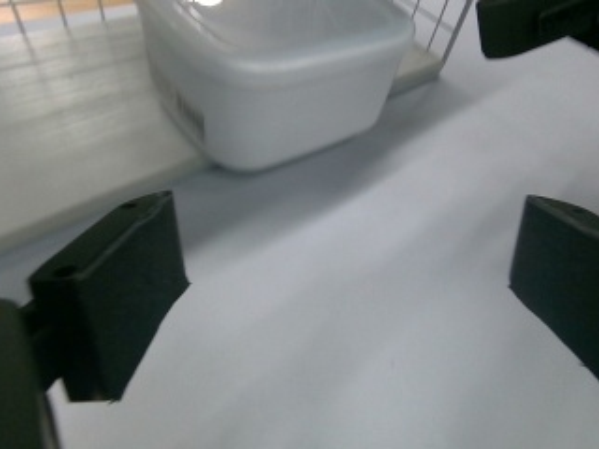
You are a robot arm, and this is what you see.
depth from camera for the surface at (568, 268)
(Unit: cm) 8.1
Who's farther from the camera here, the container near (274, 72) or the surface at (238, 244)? surface at (238, 244)
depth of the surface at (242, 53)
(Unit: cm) 16.3
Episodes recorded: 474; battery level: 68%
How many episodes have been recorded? 474 episodes
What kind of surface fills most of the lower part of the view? A plain white surface
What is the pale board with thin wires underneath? The whitish plastic container
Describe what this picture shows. A blurry close view of a white surface with a whitish plastic container resting partly on a pale rack or board with thin wires, and black gripper parts at the edges.
